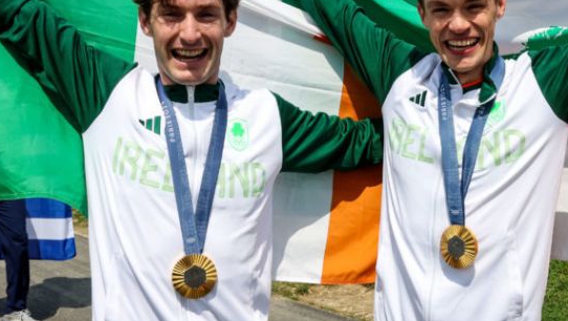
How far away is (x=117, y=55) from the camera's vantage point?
3459 mm

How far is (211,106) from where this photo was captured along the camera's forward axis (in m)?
2.54

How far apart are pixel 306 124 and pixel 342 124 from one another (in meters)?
0.22

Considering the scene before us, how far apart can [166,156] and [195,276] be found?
1.21 ft

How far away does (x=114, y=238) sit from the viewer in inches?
99.3

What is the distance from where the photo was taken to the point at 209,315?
2.44 metres

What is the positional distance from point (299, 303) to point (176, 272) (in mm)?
4834

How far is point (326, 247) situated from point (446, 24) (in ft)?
4.02

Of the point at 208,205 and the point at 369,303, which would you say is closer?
the point at 208,205

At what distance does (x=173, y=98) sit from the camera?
254 cm

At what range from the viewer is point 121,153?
2.54m

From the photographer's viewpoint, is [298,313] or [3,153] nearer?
[3,153]

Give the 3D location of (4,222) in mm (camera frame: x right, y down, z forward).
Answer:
(-2194, 487, 6705)

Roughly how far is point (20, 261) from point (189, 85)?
4.60 m

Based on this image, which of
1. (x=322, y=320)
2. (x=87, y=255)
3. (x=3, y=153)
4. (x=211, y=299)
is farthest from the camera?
(x=87, y=255)

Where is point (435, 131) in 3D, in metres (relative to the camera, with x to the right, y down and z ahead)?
(0.49, -0.09, 2.59)

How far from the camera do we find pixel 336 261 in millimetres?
3419

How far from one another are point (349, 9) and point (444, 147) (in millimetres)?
846

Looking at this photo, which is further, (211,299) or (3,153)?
(3,153)

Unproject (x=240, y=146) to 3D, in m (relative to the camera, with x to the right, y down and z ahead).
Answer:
(-0.13, -0.04, 2.53)

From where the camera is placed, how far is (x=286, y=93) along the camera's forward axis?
3504 mm

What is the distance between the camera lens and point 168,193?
2.46 meters

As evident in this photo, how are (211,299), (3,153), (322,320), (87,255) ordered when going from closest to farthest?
(211,299)
(3,153)
(322,320)
(87,255)
